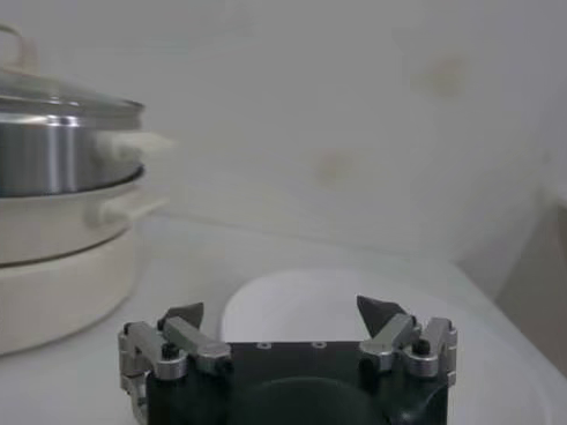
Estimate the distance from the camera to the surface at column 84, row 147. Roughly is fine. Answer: About 30 centimeters
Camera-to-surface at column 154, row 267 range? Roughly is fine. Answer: About 53 centimeters
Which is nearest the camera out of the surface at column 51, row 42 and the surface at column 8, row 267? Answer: The surface at column 8, row 267
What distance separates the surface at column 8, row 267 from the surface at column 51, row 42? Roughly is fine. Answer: About 56 centimeters
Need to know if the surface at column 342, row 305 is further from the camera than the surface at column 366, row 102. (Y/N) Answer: N
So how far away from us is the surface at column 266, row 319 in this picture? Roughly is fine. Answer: About 43 centimeters
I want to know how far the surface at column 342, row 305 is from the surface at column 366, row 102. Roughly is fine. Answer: About 37 centimeters
